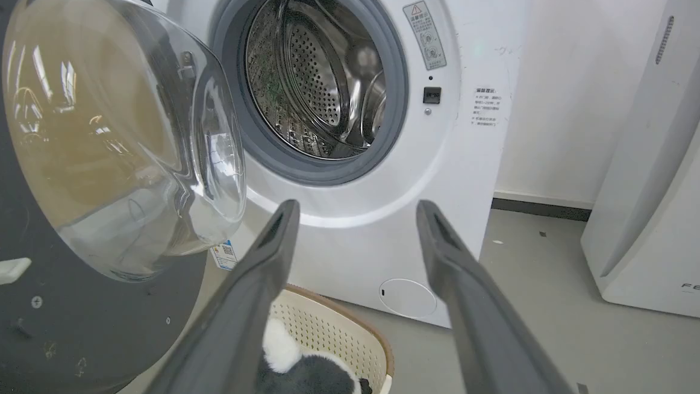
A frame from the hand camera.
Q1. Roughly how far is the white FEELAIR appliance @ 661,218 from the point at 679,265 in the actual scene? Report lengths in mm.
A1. 119 millimeters

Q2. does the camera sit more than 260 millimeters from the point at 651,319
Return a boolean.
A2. true

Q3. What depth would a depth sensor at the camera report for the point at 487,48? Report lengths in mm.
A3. 324 millimeters

